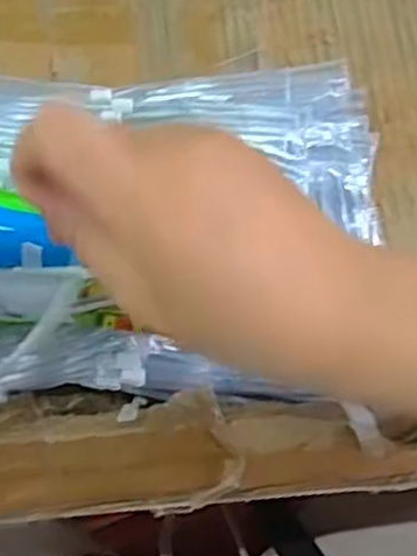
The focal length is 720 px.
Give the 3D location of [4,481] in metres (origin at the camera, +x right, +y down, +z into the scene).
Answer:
(-0.095, 0.093, 0.339)

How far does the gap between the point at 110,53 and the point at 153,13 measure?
0.126ft

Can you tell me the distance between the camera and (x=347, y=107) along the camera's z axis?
0.39 meters

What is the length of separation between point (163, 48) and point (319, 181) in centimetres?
12.7

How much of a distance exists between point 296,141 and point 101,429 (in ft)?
0.57

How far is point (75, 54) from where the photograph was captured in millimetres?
422

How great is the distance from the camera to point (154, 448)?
33.7 centimetres

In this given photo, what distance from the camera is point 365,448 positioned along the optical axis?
35.1 cm

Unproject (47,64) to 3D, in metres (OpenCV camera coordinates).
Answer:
(-0.097, -0.129, 0.419)

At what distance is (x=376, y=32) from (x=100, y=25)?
0.17 meters

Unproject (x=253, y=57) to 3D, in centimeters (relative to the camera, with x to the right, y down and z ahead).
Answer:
(2.7, -13.2, 42.4)

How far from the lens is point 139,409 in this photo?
13.32 inches

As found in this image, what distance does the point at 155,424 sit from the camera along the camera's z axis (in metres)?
0.33

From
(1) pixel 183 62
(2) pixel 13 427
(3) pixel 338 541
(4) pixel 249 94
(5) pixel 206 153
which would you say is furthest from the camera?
(3) pixel 338 541

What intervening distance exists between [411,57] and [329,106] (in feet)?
0.28

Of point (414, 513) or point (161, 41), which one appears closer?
point (161, 41)

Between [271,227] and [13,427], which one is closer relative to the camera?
[271,227]

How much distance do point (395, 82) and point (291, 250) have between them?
246 millimetres

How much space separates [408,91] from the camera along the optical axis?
0.43 m

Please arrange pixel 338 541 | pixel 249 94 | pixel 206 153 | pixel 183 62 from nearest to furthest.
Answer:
1. pixel 206 153
2. pixel 249 94
3. pixel 183 62
4. pixel 338 541

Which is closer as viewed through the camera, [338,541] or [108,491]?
[108,491]

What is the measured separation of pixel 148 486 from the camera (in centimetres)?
34.6

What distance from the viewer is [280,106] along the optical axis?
37.8 centimetres
